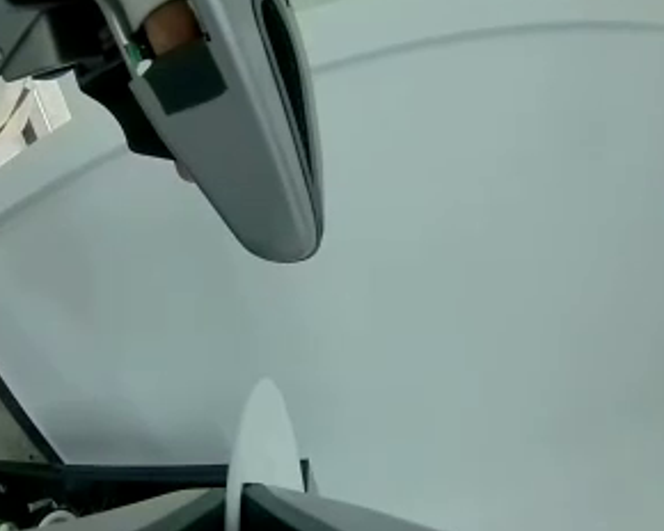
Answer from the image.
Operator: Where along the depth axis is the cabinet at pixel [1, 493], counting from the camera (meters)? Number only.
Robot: 0.467
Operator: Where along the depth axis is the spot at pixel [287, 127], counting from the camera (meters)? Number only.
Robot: 0.100
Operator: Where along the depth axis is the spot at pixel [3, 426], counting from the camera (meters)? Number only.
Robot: 0.739
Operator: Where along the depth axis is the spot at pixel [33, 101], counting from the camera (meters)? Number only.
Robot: 0.616
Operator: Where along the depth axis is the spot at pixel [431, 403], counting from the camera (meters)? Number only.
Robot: 0.782
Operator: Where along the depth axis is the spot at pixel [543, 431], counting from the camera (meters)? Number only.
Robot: 0.831
